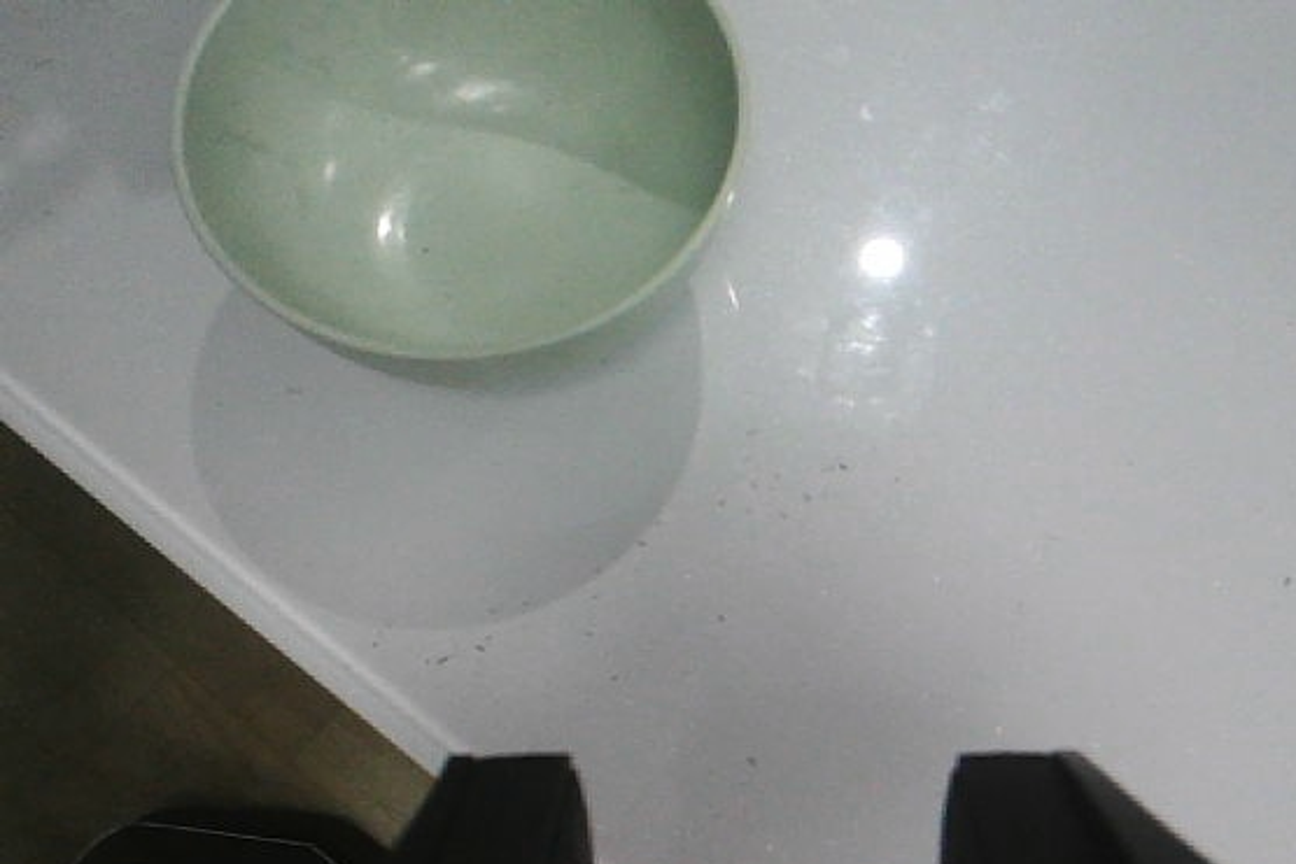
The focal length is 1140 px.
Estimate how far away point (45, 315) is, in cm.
31.8
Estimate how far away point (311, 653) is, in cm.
29.2
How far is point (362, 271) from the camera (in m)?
0.315
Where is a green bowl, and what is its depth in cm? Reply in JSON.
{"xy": [427, 175], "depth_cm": 33.2}
